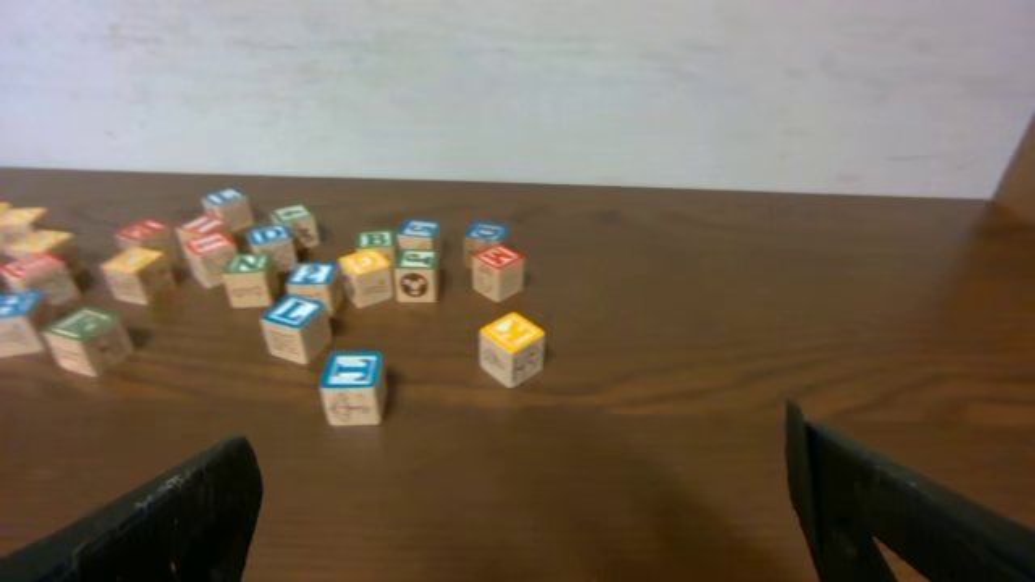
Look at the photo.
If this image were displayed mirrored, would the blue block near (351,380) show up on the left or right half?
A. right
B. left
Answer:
A
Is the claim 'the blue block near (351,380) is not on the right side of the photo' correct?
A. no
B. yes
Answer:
B
